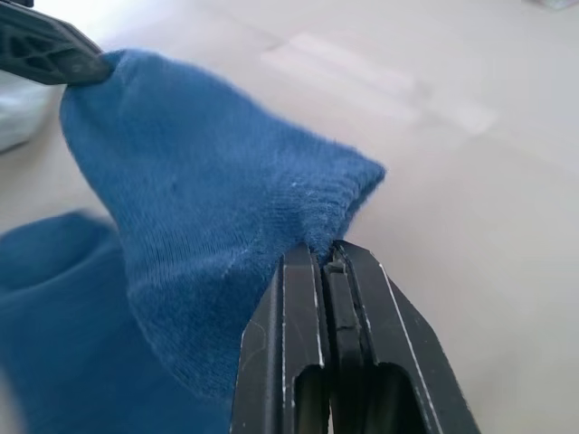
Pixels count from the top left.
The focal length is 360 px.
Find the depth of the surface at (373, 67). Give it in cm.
Roughly 27.2cm.
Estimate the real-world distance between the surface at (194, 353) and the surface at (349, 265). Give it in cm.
Roughly 4.9cm.
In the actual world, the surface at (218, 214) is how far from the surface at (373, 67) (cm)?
Roughly 21.1cm.
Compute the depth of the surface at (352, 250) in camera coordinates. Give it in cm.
Roughly 8.6cm.
